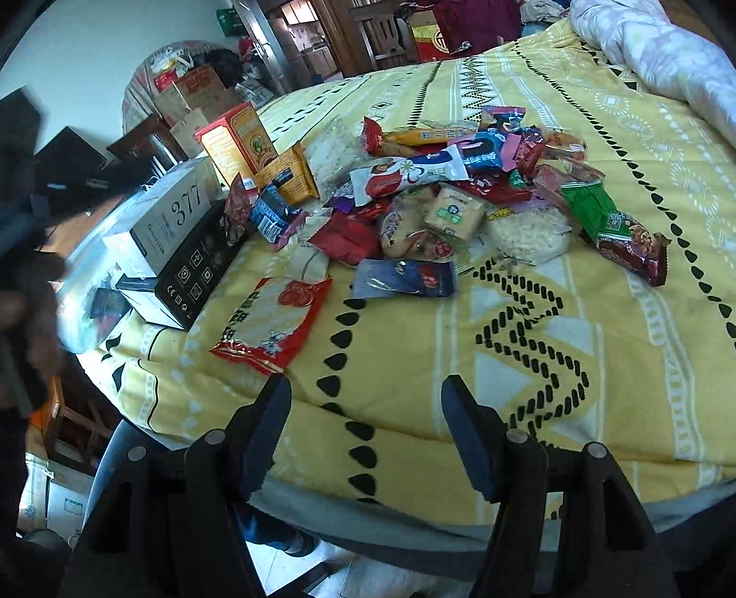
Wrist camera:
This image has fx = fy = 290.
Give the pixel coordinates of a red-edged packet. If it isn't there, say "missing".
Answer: (273, 321)
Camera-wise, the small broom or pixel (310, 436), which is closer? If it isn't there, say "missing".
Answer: missing
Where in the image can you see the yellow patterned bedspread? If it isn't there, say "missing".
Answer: (604, 367)
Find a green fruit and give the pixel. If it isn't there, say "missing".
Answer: missing
